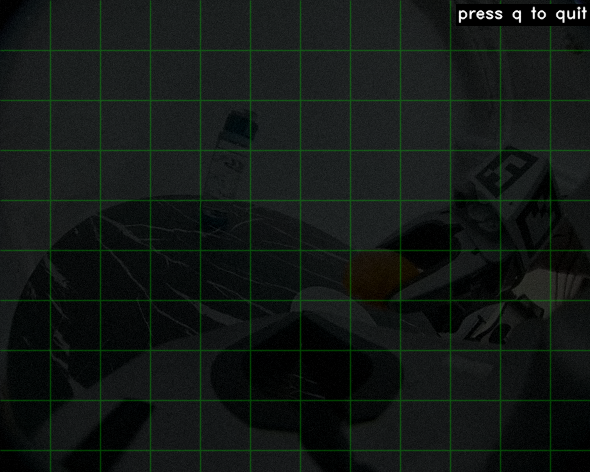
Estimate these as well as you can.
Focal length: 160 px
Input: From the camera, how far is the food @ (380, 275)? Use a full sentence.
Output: The food @ (380, 275) lies at roughly 5.4 inches from the camera.
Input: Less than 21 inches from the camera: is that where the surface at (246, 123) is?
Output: Yes
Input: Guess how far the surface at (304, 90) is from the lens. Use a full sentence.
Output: The surface at (304, 90) sits 21.0 inches from the camera.
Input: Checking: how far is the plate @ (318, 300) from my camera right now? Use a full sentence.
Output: The distance between the lens and the plate @ (318, 300) is 9.4 inches.
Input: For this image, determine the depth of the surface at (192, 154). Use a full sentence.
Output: Seen from the camera, the surface at (192, 154) lies at a depth of 20.7 inches.
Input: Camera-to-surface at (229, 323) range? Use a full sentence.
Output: From the viewpoint of this photo, the surface at (229, 323) is 6.3 inches away.
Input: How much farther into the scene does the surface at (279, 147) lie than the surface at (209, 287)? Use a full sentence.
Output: Subtracting the depth of the surface at (209, 287) from that of the surface at (279, 147) gives 17.4 inches.
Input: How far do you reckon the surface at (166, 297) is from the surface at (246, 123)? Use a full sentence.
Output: Measured point to point, the surface at (166, 297) and the surface at (246, 123) are 12.6 inches apart.
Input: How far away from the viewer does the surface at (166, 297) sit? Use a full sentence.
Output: The z-distance from the camera to the surface at (166, 297) is 5.8 inches.
